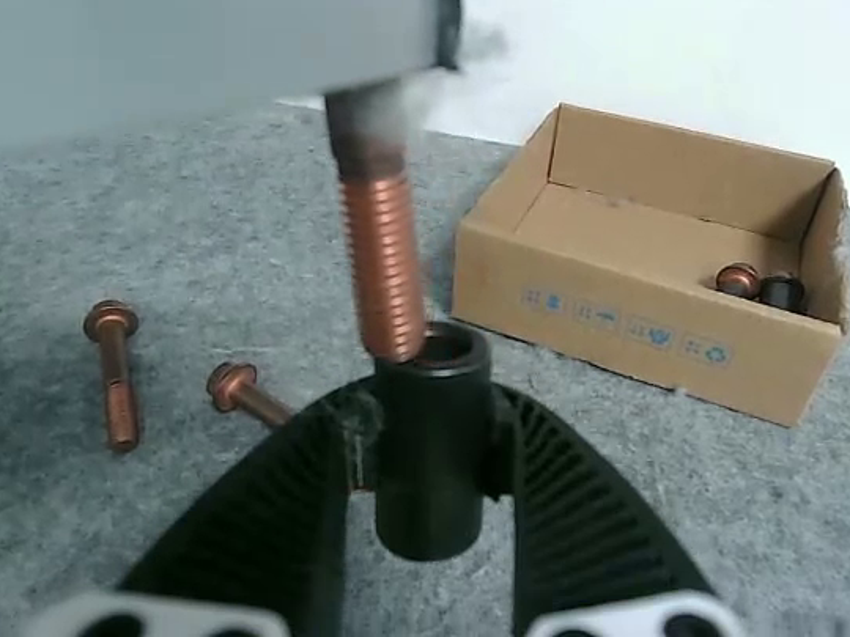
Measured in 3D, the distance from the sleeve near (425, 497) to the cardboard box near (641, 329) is 19.0 centimeters.
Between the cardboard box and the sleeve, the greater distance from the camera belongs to the cardboard box.
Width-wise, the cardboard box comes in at 15.6 centimeters.
